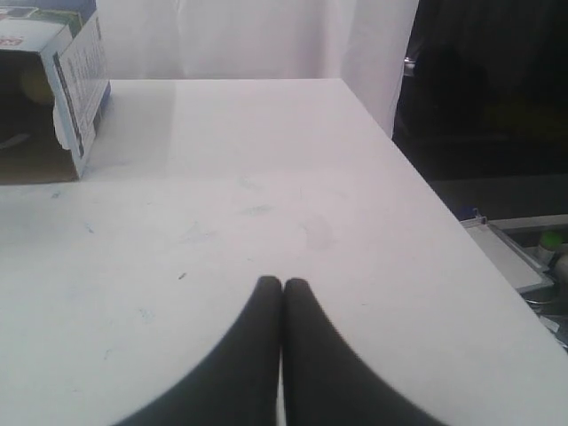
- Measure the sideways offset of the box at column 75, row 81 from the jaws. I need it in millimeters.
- left 214 millimeters
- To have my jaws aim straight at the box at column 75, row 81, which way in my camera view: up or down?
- up
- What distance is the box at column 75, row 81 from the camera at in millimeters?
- 468 millimeters
